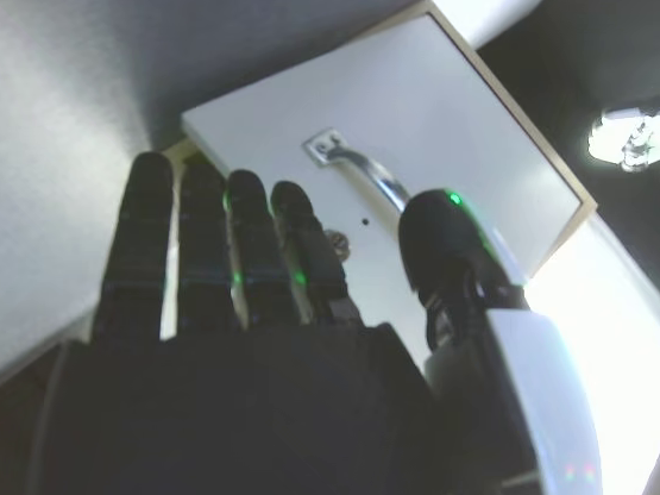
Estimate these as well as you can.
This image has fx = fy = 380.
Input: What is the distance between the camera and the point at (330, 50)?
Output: 336 mm
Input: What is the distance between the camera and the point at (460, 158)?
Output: 329 mm
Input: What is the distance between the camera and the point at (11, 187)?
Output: 204 mm
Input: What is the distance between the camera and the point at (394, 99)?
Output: 321 mm
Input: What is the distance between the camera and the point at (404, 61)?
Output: 340 mm
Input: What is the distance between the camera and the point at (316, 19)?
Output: 283 mm
